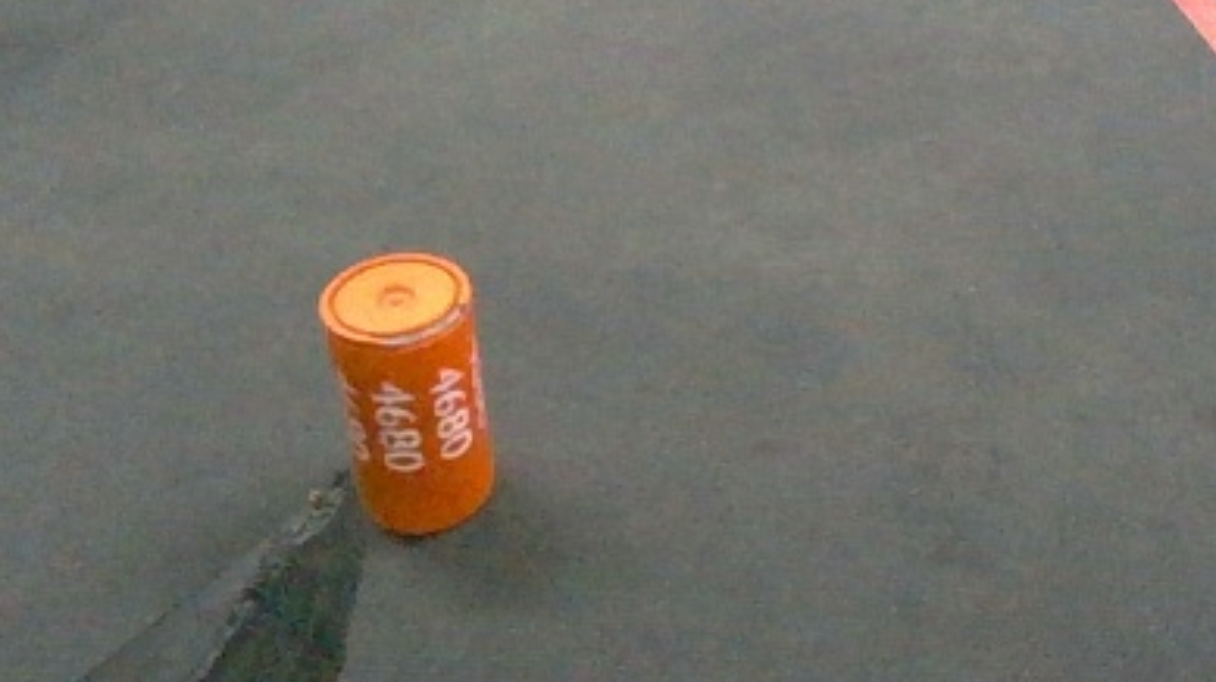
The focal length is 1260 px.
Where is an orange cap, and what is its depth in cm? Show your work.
Pixel: (407, 398)
Edges: (384, 253), (448, 531)
Size in the image = sqrt((448 - 384)^2 + (531 - 253)^2) = 285 px
Actual size ≈ 9.2 cm
Distance = focal length * actual size / size in the image = 1260 * 9.2 / 285 = 40.7 cm
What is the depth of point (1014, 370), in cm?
49.0
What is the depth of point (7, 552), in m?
0.398
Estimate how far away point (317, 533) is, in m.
0.093
